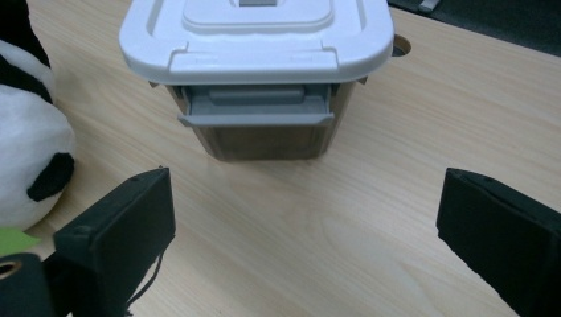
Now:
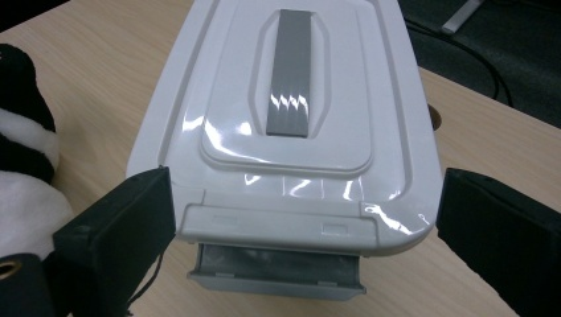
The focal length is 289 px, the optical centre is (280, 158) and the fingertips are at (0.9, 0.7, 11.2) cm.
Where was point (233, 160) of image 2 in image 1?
[212, 22]
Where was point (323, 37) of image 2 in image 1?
out of view
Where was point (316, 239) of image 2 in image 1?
[285, 68]
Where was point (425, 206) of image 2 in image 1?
[378, 37]
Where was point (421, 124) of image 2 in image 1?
out of view
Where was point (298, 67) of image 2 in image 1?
out of view
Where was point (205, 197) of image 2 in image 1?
[188, 47]
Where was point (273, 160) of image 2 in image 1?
[247, 20]
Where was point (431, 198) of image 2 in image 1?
[381, 31]
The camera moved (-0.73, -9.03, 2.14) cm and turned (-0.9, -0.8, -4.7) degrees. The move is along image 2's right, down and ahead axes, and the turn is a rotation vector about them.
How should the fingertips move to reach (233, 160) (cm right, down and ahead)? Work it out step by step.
In image 1: (212, 22)
Lens distortion: small
Corrected for the turn = (212, 22) rotated by (0.9, 0.8, 4.7) degrees = (227, 12)
Disparity in y = 12 - 160 = -148 px
Pixels from centre = 12 - 158 = -146 px
Depth = (focal length * move down - pixels from centre * move ahead) / disparity = (289 * (-9.03) - (-146) * 2.14) / (-148) = (-2609.67 - (-312.44)) / (-148) = -2297.23 / (-148) = 15.5 cm
Right of the camera = (x - centre x) * depth / focal length = (233 - 280) * 15.5 / 289 = -2.5 cm
Down from the camera = (y - centre y) * depth / focal length = (160 - 158) * 15.5 / 289 = 0.1 cm
From the fingertips = (right, down, depth) - fingertips = (-2.5, 0.1, 15.5) - (0.9, 0.7, 11.2) = (-3.4, -0.6, 4.3) cm
Between the fingers? no
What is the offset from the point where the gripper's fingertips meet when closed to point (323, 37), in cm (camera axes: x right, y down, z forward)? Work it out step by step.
In image 1: out of view, so can't triangulate
Depth by eye ~ 20.8 cm
Right of the camera = (x - centre x) * depth / focal length = (323 - 280) * 20.8 / 289 = 3.1 cm
Down from the camera = (y - centre y) * depth / focal length = (37 - 158) * 20.8 / 289 = -8.7 cm
From the fingertips = (right, down, depth) - fingertips = (3.1, -8.7, 20.8) - (0.9, 0.7, 11.2) = (2.2, -9.4, 9.6) cm
Between the fingers? no
